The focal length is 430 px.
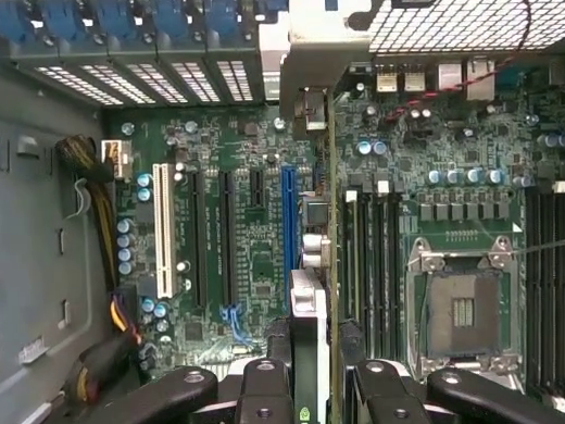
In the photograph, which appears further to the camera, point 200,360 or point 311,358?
point 200,360

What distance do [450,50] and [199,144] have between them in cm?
16.4

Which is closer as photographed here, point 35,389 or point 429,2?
point 429,2

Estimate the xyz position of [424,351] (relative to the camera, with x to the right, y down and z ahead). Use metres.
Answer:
(0.095, 0.094, 0.287)

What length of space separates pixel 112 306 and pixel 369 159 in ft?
0.610

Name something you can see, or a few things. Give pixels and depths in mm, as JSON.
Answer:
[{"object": "gpu", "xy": [310, 299], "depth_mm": 139}]

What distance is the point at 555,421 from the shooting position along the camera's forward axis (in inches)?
3.25

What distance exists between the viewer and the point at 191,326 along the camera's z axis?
286 millimetres

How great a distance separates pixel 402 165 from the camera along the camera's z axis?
11.15 inches

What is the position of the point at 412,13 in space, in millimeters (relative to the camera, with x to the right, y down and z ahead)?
(57, -87, 185)

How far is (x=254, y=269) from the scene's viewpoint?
0.936 feet

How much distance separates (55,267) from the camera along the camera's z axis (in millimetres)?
222

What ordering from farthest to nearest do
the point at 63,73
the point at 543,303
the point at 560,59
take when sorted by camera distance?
the point at 543,303 → the point at 560,59 → the point at 63,73

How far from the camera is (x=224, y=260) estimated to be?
28.3 centimetres

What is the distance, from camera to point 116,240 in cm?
28.0

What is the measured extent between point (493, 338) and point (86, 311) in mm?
262

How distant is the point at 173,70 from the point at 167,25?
0.120 ft

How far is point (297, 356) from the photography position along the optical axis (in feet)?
0.432
